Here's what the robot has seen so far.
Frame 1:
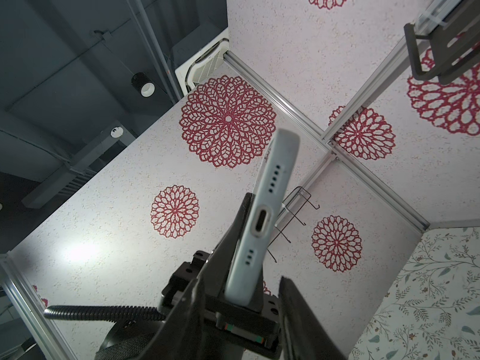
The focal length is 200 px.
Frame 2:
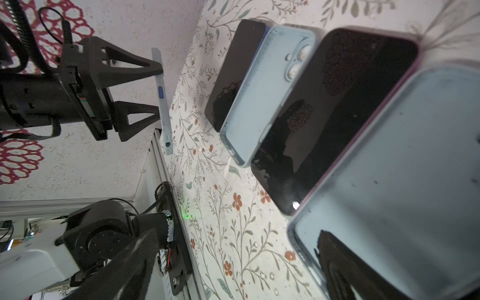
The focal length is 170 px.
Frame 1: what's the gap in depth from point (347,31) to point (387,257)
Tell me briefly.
It's 8.5 inches farther away.
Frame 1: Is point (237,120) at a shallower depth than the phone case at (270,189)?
nope
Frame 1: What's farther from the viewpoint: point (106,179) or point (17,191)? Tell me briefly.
Point (17,191), by depth.
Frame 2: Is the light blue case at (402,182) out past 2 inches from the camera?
yep
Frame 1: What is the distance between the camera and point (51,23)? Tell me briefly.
I'd estimate 75.4 inches.
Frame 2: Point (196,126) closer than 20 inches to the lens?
yep
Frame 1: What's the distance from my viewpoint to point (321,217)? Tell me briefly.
I'd say 27.6 inches.
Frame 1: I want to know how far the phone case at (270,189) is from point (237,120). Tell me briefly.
They're about 29.3 inches apart.
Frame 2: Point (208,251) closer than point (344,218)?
nope
